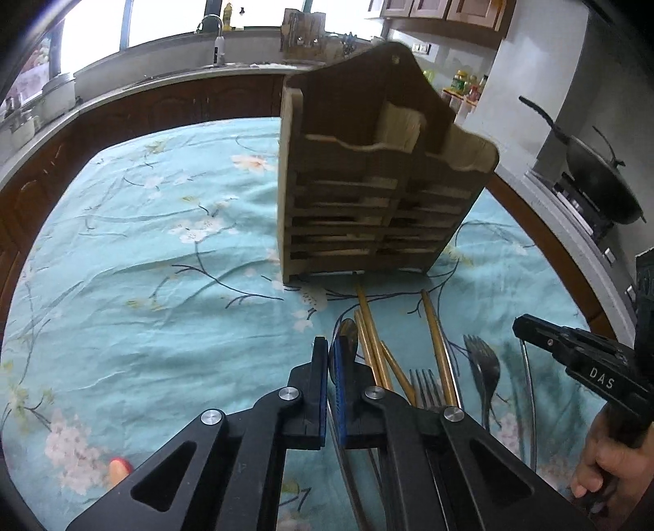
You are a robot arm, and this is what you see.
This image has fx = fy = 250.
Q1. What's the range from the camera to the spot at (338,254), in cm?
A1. 21.1 centimeters

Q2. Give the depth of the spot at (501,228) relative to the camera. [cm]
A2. 33.8 centimeters

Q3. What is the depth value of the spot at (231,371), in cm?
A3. 16.4 centimeters

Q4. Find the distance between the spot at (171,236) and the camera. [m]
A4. 0.226 meters

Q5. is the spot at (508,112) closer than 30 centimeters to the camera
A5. nope

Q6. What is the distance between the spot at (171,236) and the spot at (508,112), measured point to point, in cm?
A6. 122.5 centimeters

